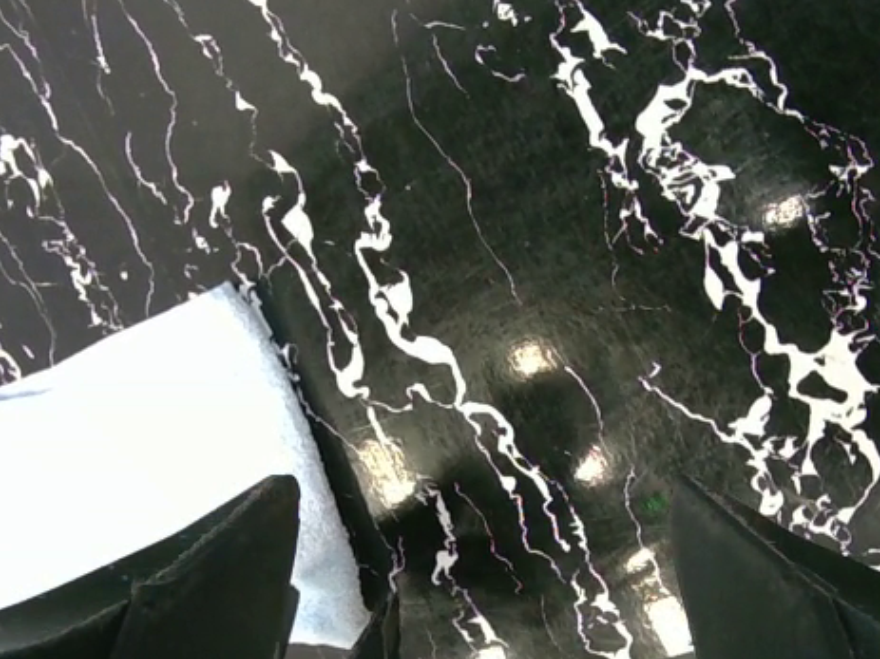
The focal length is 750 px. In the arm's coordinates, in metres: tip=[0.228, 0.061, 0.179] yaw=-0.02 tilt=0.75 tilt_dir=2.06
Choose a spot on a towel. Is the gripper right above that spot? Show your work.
Towel: pixel (40, 477)
Spot straight below the gripper: (660, 357)
Gap right in the picture ≈ -0.370 m
Gap up in the picture ≈ -0.097 m
Picture right, in the arm's axes = (cos(yaw), sin(yaw)) = (cos(-0.02), sin(-0.02)) = (1.000, -0.020)
Picture up, in the arm's axes = (-sin(yaw), cos(yaw)) = (0.020, 1.000)
Move = gap right × picture right + gap up × picture up = -0.370 × (1.000, -0.020) + (-0.097) × (0.020, 1.000) = (-0.372, -0.090) m
New position = tip + move = (0.228, 0.061) + (-0.372, -0.090) = (-0.144, -0.029) m
Distance to move = √((-0.372)² + (-0.090)²) = 0.383 m
Lined up (within 0.02 m)? 0.383 ≥ 0.02, so no
